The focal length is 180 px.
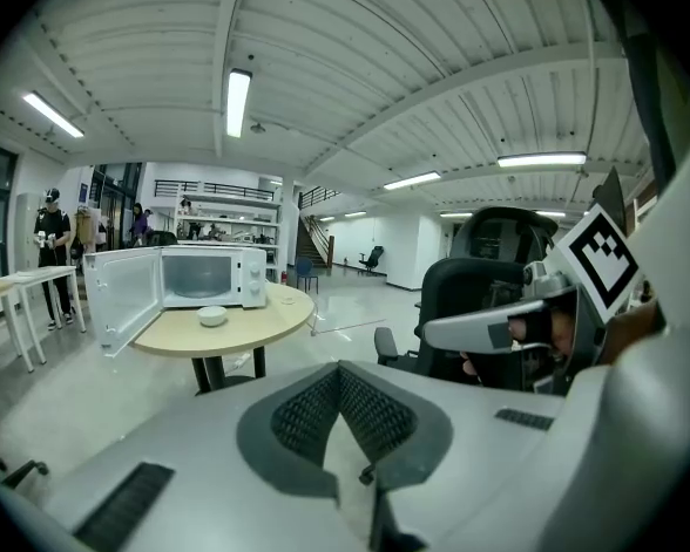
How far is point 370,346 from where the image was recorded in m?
1.945

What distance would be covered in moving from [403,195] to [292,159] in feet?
10.420

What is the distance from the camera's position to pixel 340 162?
10.804 ft

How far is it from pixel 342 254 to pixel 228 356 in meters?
5.114

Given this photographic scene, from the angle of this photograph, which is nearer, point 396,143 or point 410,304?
point 396,143

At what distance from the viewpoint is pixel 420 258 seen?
5177mm

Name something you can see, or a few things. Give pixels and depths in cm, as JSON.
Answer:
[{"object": "microwave", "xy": [207, 278], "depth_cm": 62.7}, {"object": "bowl", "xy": [211, 318], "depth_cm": 49.0}]

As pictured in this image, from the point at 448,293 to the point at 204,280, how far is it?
85.8 centimetres

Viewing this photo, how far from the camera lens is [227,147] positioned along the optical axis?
2.506 meters

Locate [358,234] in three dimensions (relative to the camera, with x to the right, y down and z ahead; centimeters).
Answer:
(47.7, -143.9, 611.3)

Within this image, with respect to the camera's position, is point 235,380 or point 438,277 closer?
point 438,277

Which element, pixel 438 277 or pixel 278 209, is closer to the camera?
pixel 438 277

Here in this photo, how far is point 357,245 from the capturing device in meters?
6.129

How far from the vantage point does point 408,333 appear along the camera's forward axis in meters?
2.353

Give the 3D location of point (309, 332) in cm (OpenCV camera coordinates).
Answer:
(-43.3, 69.0, 208.5)

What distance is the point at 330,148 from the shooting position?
2.808 metres

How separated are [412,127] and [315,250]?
423.6cm

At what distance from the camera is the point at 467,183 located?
3282 millimetres
